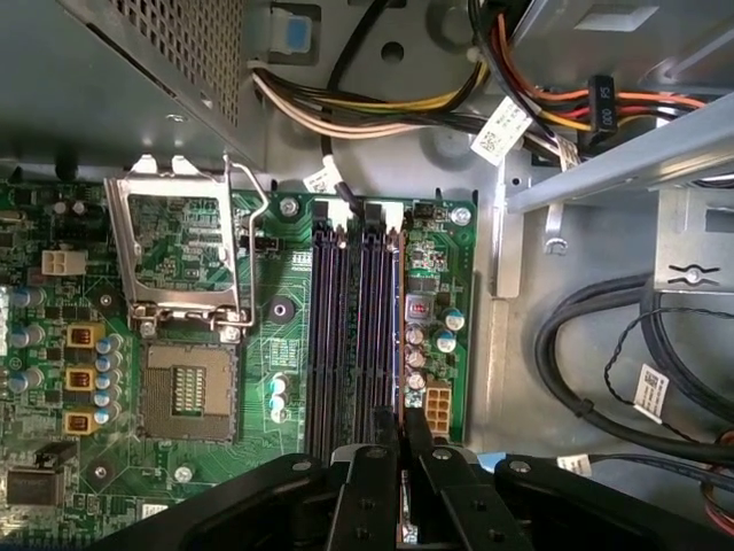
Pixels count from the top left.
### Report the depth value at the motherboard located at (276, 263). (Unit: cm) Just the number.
19.1

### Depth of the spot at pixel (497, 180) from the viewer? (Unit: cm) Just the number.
19.9

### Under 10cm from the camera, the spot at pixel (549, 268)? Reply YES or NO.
NO.

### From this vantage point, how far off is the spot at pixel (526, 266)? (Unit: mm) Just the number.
205

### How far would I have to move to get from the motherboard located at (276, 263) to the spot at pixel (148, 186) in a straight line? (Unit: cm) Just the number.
5.6

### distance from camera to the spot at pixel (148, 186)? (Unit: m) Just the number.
0.167

